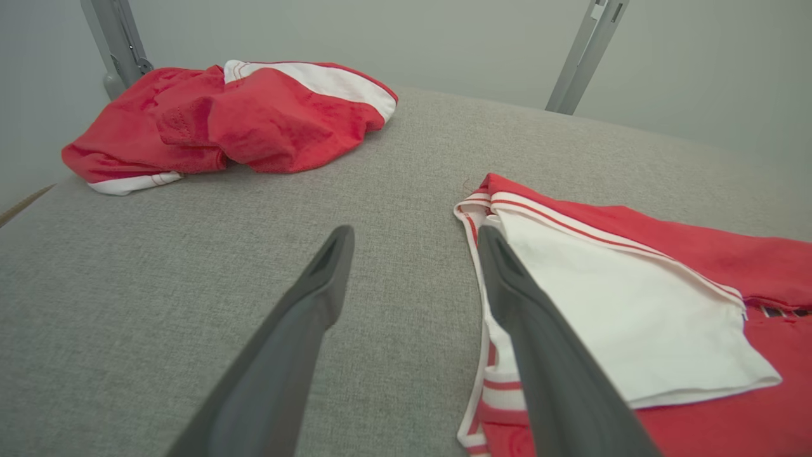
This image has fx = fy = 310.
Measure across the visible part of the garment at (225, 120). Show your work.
Real span: about 27.6 cm
Edges: (75, 140), (396, 98)
Span in the image = sqrt((396 - 75)^2 + (140 - 98)^2) = 324 px
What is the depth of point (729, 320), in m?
0.167
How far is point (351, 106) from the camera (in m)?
0.279
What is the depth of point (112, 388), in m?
0.136
